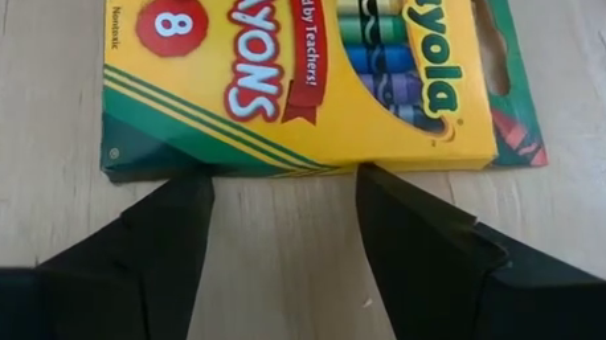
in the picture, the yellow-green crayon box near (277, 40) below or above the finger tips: above
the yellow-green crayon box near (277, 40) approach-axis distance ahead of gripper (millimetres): 9
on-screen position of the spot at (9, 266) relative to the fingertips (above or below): below
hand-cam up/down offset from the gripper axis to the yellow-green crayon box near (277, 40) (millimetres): 35 up
